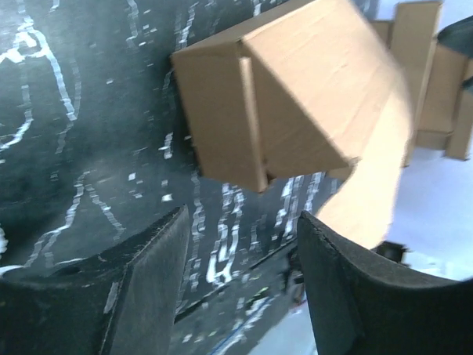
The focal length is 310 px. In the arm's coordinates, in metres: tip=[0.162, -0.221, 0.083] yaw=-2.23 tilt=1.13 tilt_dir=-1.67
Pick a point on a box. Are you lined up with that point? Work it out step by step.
Box: pixel (290, 104)
Spot straight below the gripper: (139, 188)
Error right in the image ≈ 0.043 m
Error up in the image ≈ 0.049 m
Image right, in the arm's axes = (cos(yaw), sin(yaw)) = (cos(-2.23), sin(-2.23)) = (-0.612, -0.790)
Image up, in the arm's axes = (-sin(yaw), cos(yaw)) = (0.790, -0.612)
Move = error right * image right + error up * image up = 0.043 * (-0.612, -0.790) + 0.049 * (0.790, -0.612) = (0.012, -0.064) m
Goal = tip + move = (0.162, -0.221) + (0.012, -0.064) = (0.174, -0.285) m
Distance to move = sqrt(0.012^2 + (-0.064)^2) = 0.065 m
Lined up (within 0.02 m)? 0.065 >= 0.02, so no
